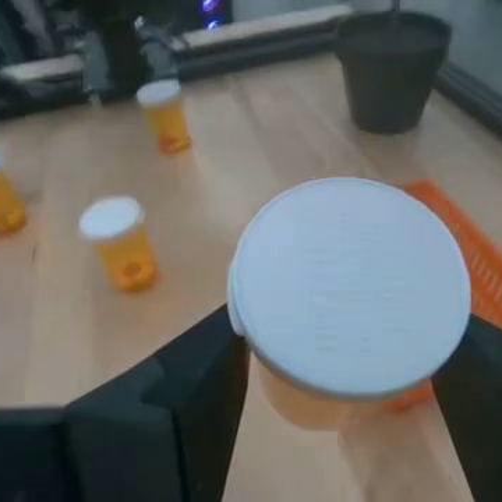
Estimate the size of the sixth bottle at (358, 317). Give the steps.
True size ~ 4.6 cm
Edges: (301, 185), (395, 400)
Apparent size = sqrt((395 - 301)**2 + (400 - 185)**2) = 235 px
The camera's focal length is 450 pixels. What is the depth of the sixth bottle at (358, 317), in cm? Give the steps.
Depth = focal length * true size / apparent size = 450 * 4.6 / 235 = 8.8 cm
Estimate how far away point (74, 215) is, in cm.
43.6
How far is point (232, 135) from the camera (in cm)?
51.9
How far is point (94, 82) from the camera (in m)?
0.591
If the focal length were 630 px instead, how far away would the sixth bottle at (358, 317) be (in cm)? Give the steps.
Depth = focal length * true size / apparent size = 630 * 4.6 / 235 = 12.3 cm
